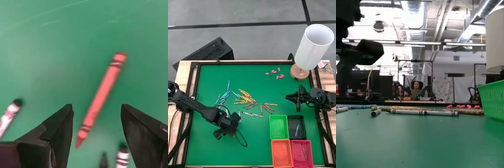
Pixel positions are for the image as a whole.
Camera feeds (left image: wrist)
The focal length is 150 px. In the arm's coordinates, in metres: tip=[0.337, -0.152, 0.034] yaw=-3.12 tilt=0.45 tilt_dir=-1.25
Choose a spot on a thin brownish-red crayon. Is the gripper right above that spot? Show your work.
Thin brownish-red crayon: pixel (100, 95)
Going straight down, the gripper lands at: (99, 108)
Error right in the image ≈ 0.002 m
Error up in the image ≈ 0.012 m
Image right, in the arm's axes = (cos(yaw), sin(yaw)) = (cos(-3.12), sin(-3.12)) = (-1.000, -0.022)
Image up, in the arm's axes = (-sin(yaw), cos(yaw)) = (0.022, -1.000)
Move = error right × image right + error up × image up = 0.002 × (-1.000, -0.022) + 0.012 × (0.022, -1.000) = (-0.002, -0.012) m
Goal = tip + move = (0.337, -0.152) + (-0.002, -0.012) = (0.335, -0.164) m
Length of the move = √((-0.002)² + (-0.012)²) = 0.012 m
Lined up (within 0.02 m)? 0.012 < 0.02, so yes
